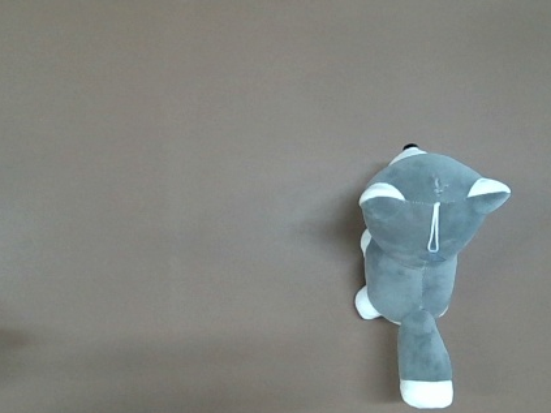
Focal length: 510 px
1. what is distance of the spot at pixel (x=545, y=20) to the camera
[mm] No need to be exact.
Approx. 645 mm.
2. Camera-to-spot at pixel (x=460, y=205) range? [mm] No need to be exact.
Approx. 462 mm.
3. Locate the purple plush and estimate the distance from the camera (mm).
This photo doesn't show any purple plush.
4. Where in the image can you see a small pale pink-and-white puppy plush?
This photo doesn't show any small pale pink-and-white puppy plush.
